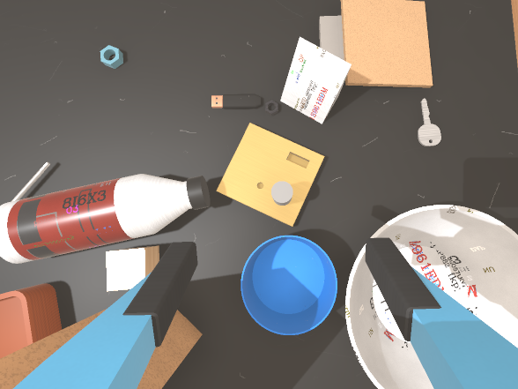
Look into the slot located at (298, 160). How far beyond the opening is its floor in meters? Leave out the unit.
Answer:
0.008
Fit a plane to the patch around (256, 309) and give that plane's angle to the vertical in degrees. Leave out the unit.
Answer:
5
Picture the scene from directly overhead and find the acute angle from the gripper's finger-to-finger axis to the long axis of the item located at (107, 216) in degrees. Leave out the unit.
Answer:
11
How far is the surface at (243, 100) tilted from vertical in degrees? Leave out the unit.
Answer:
88
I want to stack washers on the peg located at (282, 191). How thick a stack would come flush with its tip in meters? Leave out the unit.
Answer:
0.042
